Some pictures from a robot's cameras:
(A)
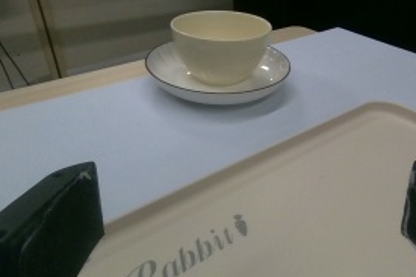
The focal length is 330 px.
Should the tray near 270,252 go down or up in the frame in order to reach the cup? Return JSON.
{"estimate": "up"}
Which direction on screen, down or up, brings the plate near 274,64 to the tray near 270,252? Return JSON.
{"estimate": "down"}
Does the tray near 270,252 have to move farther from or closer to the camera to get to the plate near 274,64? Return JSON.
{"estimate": "farther"}
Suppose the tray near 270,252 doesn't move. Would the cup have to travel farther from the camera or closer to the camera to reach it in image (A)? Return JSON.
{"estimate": "closer"}
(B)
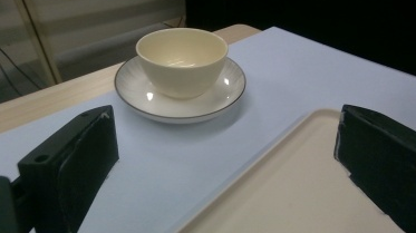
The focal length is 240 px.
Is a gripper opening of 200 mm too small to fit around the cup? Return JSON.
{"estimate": false}
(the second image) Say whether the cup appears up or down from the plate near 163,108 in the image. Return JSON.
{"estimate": "up"}
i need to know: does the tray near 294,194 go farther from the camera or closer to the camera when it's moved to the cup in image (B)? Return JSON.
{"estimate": "farther"}
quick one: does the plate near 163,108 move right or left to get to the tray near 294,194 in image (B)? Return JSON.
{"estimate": "right"}
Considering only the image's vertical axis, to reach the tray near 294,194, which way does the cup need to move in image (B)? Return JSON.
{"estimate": "down"}
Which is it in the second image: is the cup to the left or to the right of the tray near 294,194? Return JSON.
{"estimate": "left"}
